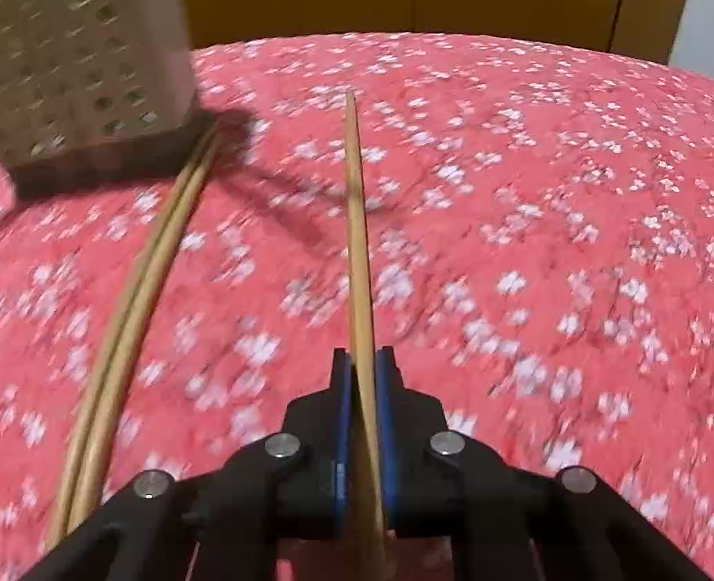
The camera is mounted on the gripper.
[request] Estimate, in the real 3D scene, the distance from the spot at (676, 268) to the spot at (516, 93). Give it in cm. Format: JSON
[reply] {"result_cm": 15.0}
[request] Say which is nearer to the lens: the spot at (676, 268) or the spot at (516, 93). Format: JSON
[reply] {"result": "spot at (676, 268)"}
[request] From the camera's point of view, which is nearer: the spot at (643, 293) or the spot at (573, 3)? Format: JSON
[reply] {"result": "spot at (643, 293)"}
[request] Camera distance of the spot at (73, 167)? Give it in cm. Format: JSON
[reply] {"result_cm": 18.0}
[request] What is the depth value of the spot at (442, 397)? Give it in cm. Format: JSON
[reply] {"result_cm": 12.5}
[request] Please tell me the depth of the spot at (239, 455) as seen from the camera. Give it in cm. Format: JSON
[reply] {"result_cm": 7.8}
